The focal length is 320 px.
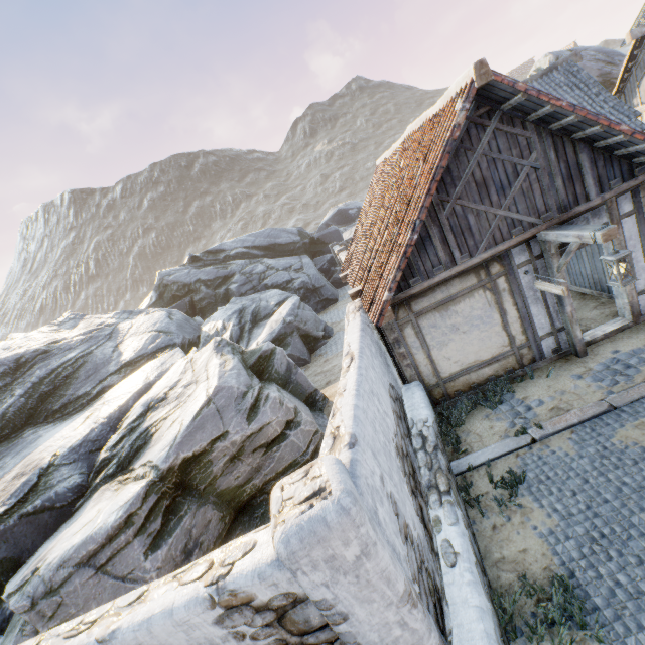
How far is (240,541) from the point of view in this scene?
2.83 m

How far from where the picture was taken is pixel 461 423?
6824mm

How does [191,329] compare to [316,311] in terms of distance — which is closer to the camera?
[191,329]

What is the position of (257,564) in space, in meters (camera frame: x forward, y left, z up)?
(2.52, 0.51, -1.89)

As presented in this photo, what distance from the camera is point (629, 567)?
3.78 m

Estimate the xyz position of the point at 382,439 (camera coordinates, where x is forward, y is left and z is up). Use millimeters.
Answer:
(4246, -790, -1546)

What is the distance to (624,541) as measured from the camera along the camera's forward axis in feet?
13.1

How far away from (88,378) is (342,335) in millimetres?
10985

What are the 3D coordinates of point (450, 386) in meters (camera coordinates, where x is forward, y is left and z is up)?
(7.47, -2.98, -1.48)

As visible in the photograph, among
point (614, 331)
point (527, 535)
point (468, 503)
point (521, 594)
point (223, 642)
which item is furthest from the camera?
point (614, 331)

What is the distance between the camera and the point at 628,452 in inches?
193

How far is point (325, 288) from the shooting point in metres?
21.4

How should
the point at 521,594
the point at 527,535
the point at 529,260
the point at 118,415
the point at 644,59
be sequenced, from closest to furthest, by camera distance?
the point at 521,594 → the point at 527,535 → the point at 529,260 → the point at 118,415 → the point at 644,59

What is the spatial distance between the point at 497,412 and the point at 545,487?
6.21ft

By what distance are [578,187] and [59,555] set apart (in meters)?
11.6

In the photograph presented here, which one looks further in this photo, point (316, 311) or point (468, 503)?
point (316, 311)

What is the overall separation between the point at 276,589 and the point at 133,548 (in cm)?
458

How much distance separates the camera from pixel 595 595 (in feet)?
12.2

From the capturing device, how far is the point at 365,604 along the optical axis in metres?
2.57

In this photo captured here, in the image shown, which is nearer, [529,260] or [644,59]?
[529,260]

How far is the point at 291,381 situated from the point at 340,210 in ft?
89.0

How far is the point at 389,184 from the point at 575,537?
816cm

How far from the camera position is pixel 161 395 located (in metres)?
8.55
